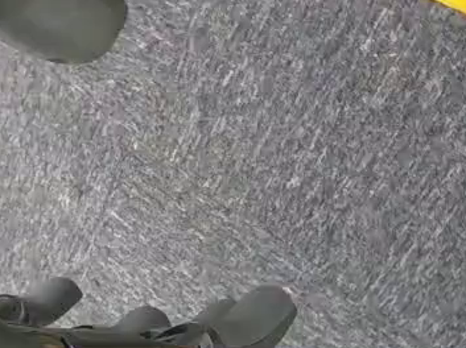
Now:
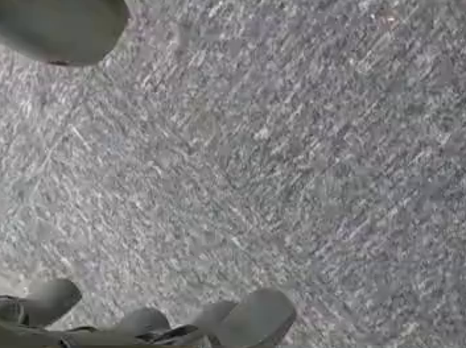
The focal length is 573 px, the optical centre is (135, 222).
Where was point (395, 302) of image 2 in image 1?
[462, 321]
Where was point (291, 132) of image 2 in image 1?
[321, 175]
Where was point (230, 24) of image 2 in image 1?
[244, 88]
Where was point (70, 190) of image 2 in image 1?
[117, 271]
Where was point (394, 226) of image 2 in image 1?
[442, 245]
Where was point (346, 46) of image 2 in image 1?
[356, 87]
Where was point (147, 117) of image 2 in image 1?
[181, 188]
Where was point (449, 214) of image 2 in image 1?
out of view
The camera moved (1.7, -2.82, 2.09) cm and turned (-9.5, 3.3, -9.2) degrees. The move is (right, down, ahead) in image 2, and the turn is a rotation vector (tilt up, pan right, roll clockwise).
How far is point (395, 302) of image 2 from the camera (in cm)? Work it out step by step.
Same point in image 1: (462, 321)
Lens distortion: small
Corrected for the turn = (462, 321) rotated by (9.5, -3.3, 9.2) degrees = (402, 270)
Parallax in y = 270 - 302 = -32 px
Pixels from centre = 270 - 222 = 48 px
Depth = (focal length × move down - pixels from centre × move ahead) / parallax = (573 × (-2.82) - 48 × 2.09) / (-32) = (-1615.86 - 100.32) / (-32) = -1716.18 / (-32) = 53.6 cm
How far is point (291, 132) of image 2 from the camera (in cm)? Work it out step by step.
Same point in image 1: (321, 175)
Lens distortion: small
Corrected for the turn = (321, 175) rotated by (9.5, -3.3, 9.2) degrees = (302, 108)
Parallax in y = 108 - 132 = -24 px
Pixels from centre = 108 - 222 = -114 px
Depth = (focal length × move down - pixels from centre × move ahead) / parallax = (573 × (-2.82) - (-114) × 2.09) / (-24) = (-1615.86 - (-238.26)) / (-24) = -1377.6 / (-24) = 57.4 cm
